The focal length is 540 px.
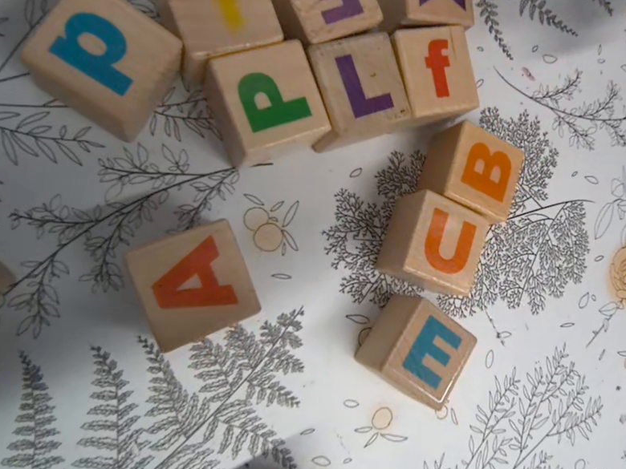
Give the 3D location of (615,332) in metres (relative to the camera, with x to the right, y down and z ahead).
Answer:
(0.153, 0.047, 0.246)

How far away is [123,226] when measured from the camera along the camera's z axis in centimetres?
19.8

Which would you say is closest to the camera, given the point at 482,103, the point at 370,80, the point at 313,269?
the point at 370,80

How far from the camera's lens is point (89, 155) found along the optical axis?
0.197 metres

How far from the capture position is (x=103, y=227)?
0.197 m

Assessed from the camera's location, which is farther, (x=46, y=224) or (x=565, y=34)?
(x=565, y=34)

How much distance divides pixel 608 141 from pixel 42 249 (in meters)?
0.242

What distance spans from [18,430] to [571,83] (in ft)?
0.827

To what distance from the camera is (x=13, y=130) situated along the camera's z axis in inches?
7.59

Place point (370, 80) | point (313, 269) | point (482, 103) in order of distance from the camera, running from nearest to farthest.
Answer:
point (370, 80), point (313, 269), point (482, 103)

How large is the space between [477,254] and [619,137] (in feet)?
0.409

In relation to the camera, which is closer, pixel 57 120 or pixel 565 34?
pixel 57 120

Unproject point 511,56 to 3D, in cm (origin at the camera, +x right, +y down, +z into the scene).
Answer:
(9.2, -7.8, 23.8)

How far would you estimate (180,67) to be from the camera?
7.69 inches

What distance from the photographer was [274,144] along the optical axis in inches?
7.13

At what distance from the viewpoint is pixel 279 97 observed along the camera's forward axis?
0.595ft

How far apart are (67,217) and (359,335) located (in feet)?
0.338

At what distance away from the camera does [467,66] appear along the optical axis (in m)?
0.199

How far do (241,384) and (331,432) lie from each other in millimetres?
38

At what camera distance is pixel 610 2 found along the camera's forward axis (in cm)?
25.6

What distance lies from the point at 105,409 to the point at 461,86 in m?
0.159

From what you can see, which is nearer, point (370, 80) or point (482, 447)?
point (370, 80)

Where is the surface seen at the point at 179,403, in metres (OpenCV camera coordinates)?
(-0.042, 0.054, 0.199)
